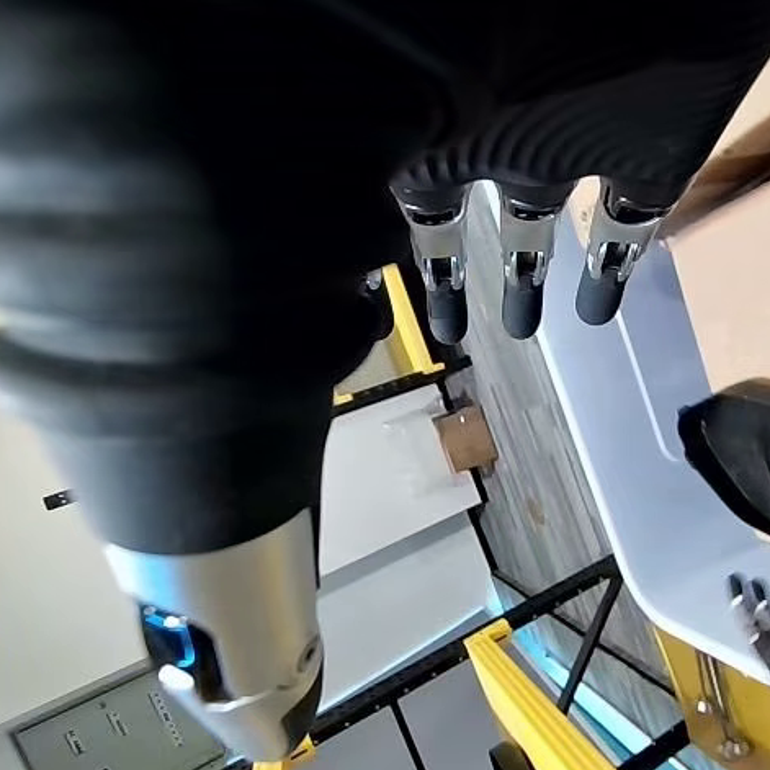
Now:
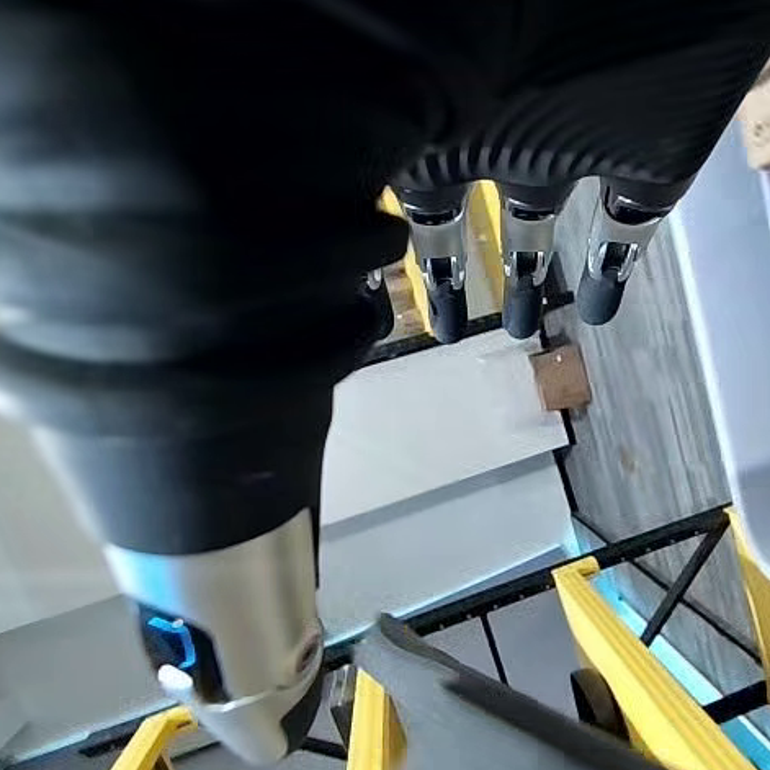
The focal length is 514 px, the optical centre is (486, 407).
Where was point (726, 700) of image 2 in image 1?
[656, 744]
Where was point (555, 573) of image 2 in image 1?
[467, 642]
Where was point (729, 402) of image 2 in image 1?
[595, 455]
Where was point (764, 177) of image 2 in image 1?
hidden
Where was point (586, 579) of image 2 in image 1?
[497, 644]
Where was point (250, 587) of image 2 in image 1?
on the gripper
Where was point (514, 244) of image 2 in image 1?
on the gripper
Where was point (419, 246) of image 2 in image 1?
on the gripper
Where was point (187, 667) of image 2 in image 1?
on the gripper
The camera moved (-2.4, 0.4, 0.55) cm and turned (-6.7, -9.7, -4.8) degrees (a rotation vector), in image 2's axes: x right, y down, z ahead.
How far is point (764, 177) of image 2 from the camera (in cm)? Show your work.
Match in image 1: hidden, so can't triangulate
Estimated depth ≈ 29.5 cm
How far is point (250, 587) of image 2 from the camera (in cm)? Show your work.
Match in image 1: it moves with the camera, so can't triangulate
Estimated depth ≈ 6.6 cm
